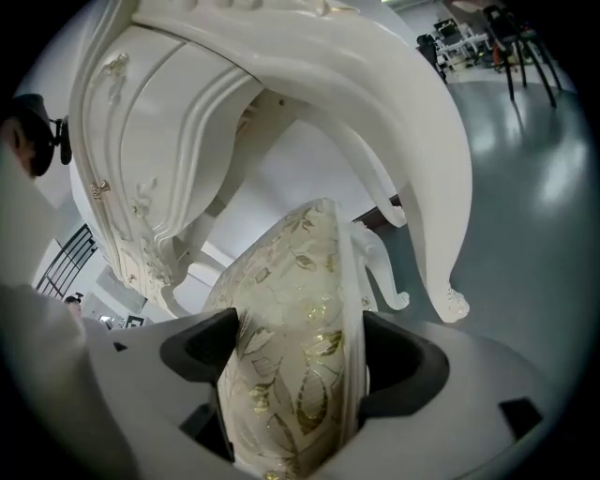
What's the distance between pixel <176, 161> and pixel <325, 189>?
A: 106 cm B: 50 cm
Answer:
B
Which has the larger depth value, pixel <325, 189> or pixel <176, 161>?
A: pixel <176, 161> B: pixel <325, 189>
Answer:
B
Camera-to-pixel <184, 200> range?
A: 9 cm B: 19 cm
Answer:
A
